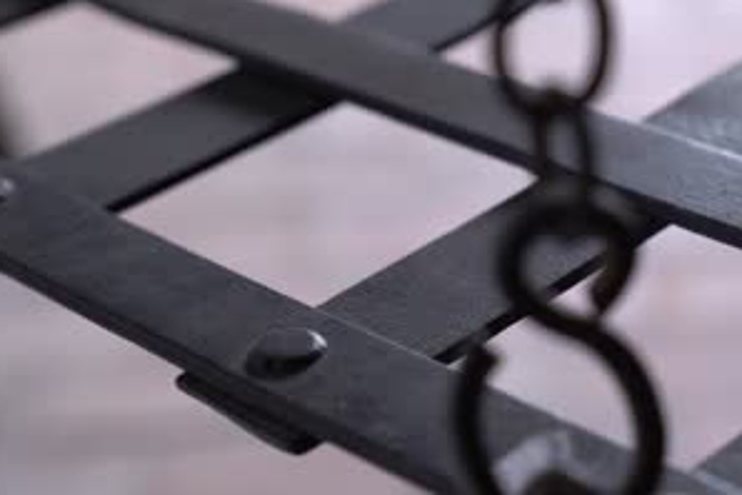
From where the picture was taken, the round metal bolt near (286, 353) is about 615 millimeters away.
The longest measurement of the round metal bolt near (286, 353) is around 14 millimeters.
